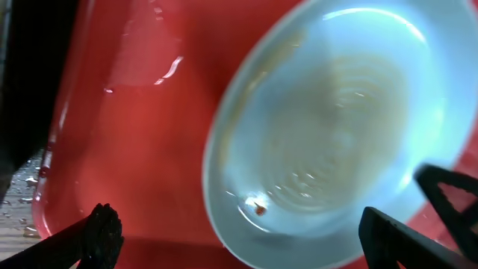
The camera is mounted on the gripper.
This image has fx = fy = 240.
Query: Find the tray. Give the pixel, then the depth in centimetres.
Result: (x=134, y=149), 11.9 cm
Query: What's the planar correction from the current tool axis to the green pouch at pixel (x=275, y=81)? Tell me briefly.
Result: I don't see any green pouch in this image.
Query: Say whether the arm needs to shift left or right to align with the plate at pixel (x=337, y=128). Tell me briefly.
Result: The plate at pixel (x=337, y=128)? right.
